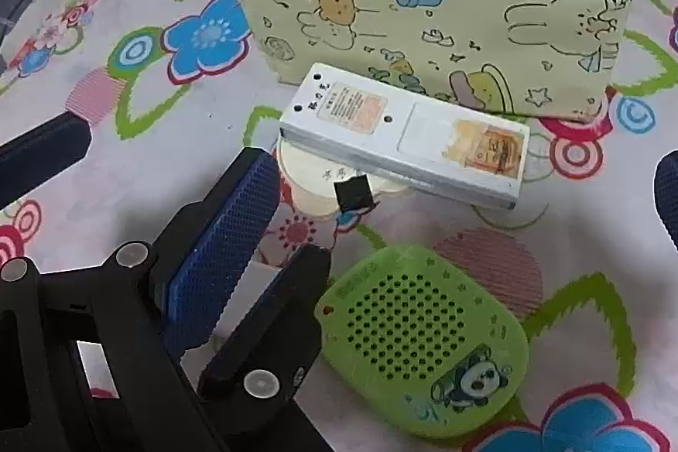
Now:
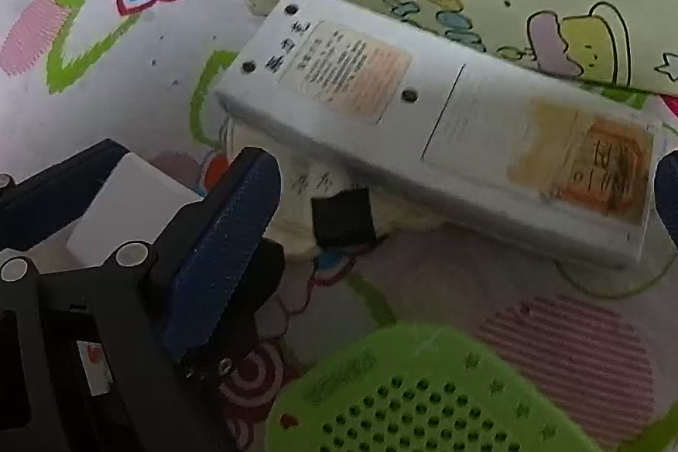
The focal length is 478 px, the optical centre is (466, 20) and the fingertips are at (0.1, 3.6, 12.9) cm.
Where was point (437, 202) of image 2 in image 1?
[405, 171]
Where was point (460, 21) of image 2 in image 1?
[412, 79]
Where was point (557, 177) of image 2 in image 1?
[468, 156]
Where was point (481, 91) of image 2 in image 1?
[425, 116]
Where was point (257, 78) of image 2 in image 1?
[304, 114]
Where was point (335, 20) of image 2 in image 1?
[343, 82]
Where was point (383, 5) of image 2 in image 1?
[368, 72]
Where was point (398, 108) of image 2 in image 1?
[382, 126]
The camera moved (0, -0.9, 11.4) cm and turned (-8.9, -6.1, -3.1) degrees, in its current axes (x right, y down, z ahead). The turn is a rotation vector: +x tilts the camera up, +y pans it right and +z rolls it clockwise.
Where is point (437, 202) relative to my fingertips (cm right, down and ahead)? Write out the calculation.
In image 1: (405, 171)
Lens distortion: small
Without the rotation = (405, 171) rotated by (8.9, 6.1, 3.1) degrees = (452, 90)
Disparity in y = 90 - 202 = -112 px
Pixels from centre = 90 - 20 = 70 px
Depth = (focal length × move down - pixels from centre × move ahead) / disparity = (478 × (-0.9) - 70 × 11.4) / (-112) = (-430.2 - 798) / (-112) = -1228.2 / (-112) = 11.0 cm
Right of the camera ≈ -0.7 cm
Down from the camera ≈ 4.4 cm
Offset = (right, down, depth) - fingertips = (-0.7, 4.4, 11.0) - (0.1, 3.6, 12.9) = (-0.8, 0.8, -1.9) cm
Is that point where the fingertips would close? yes
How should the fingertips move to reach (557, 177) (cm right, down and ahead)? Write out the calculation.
In image 1: (468, 156)
Lens distortion: small
Without the rotation = (468, 156) rotated by (8.9, 6.1, 3.1) degrees = (513, 80)
Disparity in y = 80 - 177 = -97 px
Pixels from centre = 80 - 20 = 60 px
Depth = (focal length × move down - pixels from centre × move ahead) / disparity = (478 × (-0.9) - 60 × 11.4) / (-97) = (-430.2 - 684) / (-97) = -1114.2 / (-97) = 11.5 cm
Right of the camera ≈ 2.3 cm
Down from the camera ≈ 3.9 cm
Offset = (right, down, depth) - fingertips = (2.3, 3.9, 11.5) - (0.1, 3.6, 12.9) = (2.2, 0.3, -1.4) cm
Is that point where the fingertips would close? maybe
